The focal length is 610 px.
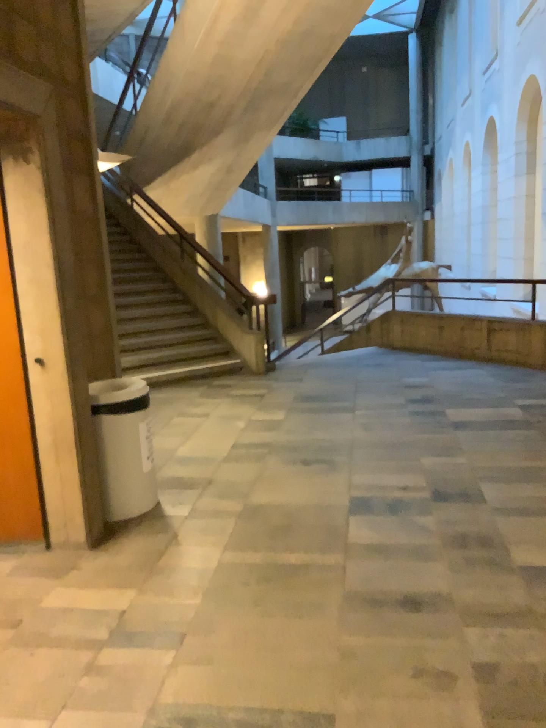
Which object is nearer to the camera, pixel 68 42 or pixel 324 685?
pixel 324 685

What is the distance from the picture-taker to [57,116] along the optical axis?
286 centimetres

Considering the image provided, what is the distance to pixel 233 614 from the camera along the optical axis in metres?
2.48

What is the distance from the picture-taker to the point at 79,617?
253cm

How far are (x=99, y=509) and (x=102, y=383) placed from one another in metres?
0.69

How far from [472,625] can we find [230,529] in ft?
4.41

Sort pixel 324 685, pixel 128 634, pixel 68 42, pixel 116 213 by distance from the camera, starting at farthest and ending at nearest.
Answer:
pixel 116 213 > pixel 68 42 > pixel 128 634 > pixel 324 685

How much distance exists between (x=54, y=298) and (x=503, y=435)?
322 centimetres

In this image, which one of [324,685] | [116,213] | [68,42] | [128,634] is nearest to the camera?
[324,685]

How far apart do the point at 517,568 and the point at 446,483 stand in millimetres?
968

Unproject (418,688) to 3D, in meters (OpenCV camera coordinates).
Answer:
(0.48, 1.09, 2.02)

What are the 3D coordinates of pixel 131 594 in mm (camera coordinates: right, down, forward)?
(-616, 1041, 2672)

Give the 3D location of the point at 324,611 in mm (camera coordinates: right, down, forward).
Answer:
(211, 1028, 2463)

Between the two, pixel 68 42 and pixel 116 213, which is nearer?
pixel 68 42

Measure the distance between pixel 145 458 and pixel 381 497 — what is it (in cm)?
137

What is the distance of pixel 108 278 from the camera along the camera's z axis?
403 cm

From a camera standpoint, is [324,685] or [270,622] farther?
[270,622]

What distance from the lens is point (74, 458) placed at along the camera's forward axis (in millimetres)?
3037

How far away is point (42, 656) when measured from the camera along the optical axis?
2.28m

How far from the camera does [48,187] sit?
2.84 metres

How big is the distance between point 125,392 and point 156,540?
0.83m

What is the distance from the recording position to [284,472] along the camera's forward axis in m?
3.99

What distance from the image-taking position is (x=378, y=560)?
9.26 ft
